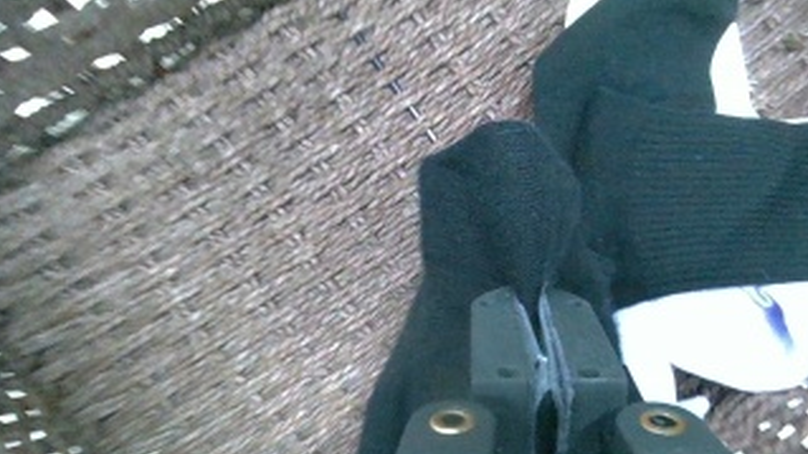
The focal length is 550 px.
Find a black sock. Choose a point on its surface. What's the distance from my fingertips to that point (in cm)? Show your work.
Where the fingertips would meet: at (520, 336), depth ≈ 11.4 cm
Black sock: at (637, 49), depth ≈ 21.0 cm
Ahead = object depth - fingertip depth = 21.0 - 11.4 = 9.6 cm
Right of the fingertips ≈ 5.3 cm
Down from the fingertips ≈ -10.4 cm
Total distance = sqrt(ahead^2 + right^2 + down^2) = sqrt(9.6^2 + 5.3^2 + (-10.4)^2) = 15.1 cm
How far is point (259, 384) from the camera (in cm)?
23.0
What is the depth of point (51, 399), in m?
0.217
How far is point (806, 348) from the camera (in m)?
0.205
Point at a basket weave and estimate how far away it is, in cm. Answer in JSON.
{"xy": [188, 267], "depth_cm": 22.5}
